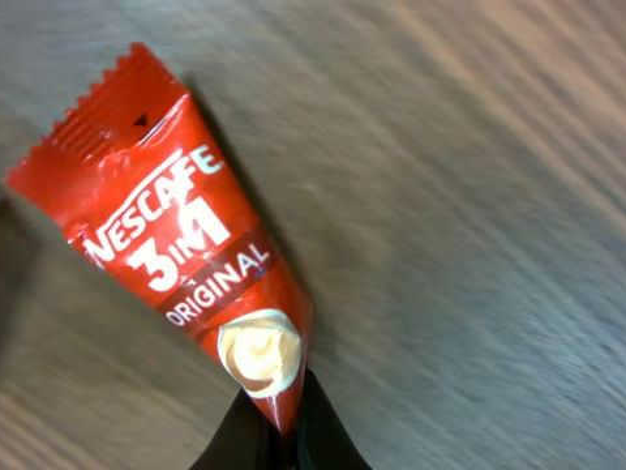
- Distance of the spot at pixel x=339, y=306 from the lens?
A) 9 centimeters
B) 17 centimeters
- A) 9 centimeters
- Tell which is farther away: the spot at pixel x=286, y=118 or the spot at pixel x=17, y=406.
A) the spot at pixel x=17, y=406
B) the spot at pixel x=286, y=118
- A) the spot at pixel x=17, y=406
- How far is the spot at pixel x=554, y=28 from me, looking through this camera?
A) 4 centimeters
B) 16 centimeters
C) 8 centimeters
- C) 8 centimeters
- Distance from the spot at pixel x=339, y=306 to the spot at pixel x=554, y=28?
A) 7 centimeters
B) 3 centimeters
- A) 7 centimeters
